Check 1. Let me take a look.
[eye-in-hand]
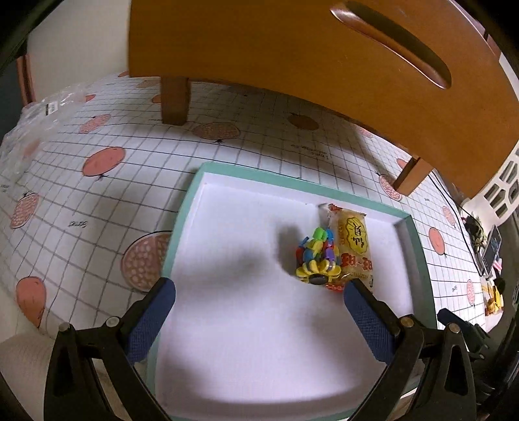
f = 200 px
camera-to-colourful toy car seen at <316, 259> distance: 158mm
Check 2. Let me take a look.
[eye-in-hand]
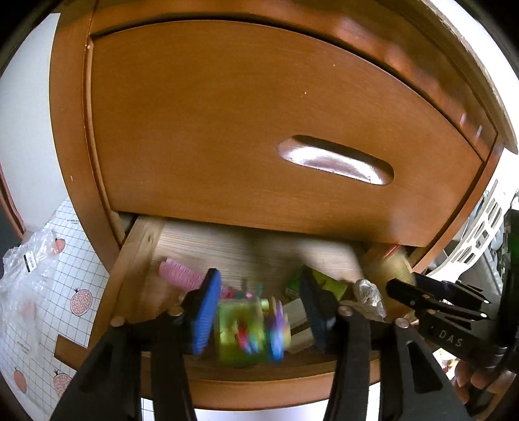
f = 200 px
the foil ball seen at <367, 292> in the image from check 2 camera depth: 223mm
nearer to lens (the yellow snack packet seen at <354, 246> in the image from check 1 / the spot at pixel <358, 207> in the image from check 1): the yellow snack packet seen at <354, 246> in the image from check 1
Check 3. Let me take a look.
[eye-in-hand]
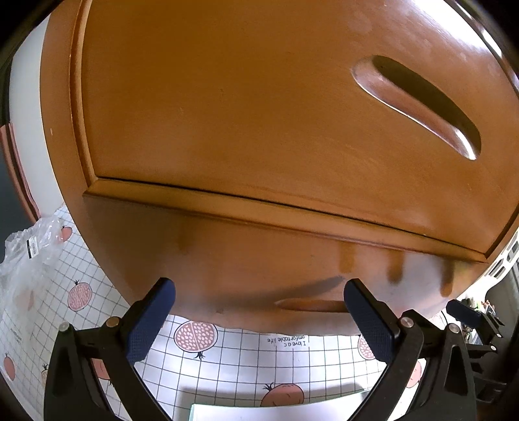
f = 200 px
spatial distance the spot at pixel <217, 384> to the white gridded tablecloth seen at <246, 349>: 77mm
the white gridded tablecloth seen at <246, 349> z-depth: 272mm
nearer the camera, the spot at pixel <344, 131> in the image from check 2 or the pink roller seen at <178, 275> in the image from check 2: the spot at pixel <344, 131> in the image from check 2
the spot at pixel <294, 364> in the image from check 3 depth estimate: 261mm
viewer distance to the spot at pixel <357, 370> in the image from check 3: 250mm
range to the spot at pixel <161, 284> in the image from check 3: 100mm
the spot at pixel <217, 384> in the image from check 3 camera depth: 218mm
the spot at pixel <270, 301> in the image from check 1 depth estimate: 163mm
